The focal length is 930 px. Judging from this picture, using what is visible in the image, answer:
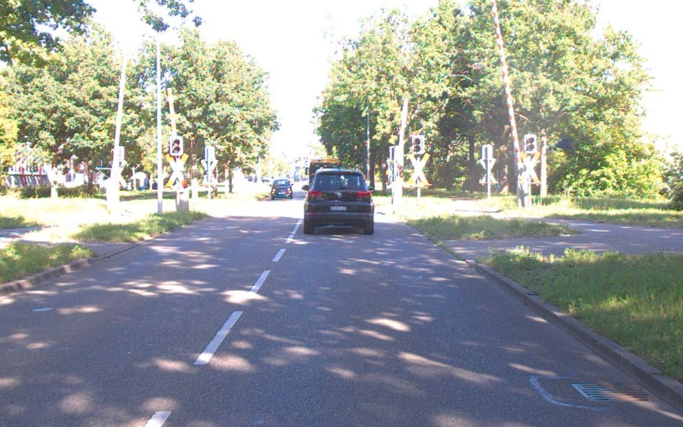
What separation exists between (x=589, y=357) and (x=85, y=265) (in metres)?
11.4

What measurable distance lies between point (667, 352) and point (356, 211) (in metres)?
15.9

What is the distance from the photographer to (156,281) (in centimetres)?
1420

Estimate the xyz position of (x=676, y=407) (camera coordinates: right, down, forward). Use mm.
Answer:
(2303, 1272, 6353)

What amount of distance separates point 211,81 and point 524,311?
4415 centimetres

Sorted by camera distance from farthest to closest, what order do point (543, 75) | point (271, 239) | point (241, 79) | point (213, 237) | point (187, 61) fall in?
point (241, 79) → point (187, 61) → point (543, 75) → point (213, 237) → point (271, 239)

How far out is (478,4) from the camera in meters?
60.4

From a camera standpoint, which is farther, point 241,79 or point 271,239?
point 241,79

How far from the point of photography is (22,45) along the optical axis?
17474 millimetres

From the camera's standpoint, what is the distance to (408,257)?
17.8m

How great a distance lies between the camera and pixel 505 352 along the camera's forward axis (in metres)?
8.34

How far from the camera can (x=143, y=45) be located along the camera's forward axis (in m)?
57.3

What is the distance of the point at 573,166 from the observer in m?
55.3

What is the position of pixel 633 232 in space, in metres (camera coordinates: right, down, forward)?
(7.18, 0.45, 22.63)

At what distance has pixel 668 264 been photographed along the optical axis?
1304 centimetres

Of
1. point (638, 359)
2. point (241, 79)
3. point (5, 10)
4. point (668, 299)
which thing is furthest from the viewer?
point (241, 79)

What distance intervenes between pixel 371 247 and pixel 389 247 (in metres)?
0.40

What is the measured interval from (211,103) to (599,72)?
21.7 meters

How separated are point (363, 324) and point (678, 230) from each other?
52.3ft

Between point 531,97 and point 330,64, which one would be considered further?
point 330,64

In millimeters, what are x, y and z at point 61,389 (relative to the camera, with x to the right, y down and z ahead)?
(-2074, 1238, 7024)

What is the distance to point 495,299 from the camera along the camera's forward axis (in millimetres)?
11725

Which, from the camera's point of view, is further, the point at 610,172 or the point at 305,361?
the point at 610,172
